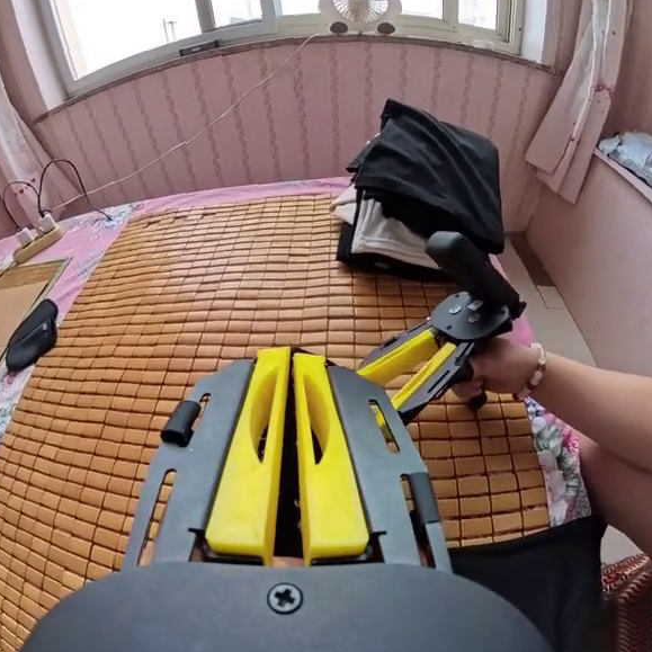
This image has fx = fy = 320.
**Question:** From the spot at (x=392, y=542), how far is the spot at (x=311, y=609)? Use inches. Roughly is fine.
**Answer:** 1 inch

**Question:** At what distance from the camera does the spot at (x=392, y=542) appear? Use inches. Roughly is fine.
**Answer:** 2 inches

**Question:** Does the spot at (x=311, y=609) fall at a range of less than 2.6 inches from the camera?
**Answer:** yes

**Question:** Which is farther from the spot the photo was taken from, the spot at (x=346, y=547) or the spot at (x=191, y=619)?
**Answer:** the spot at (x=346, y=547)

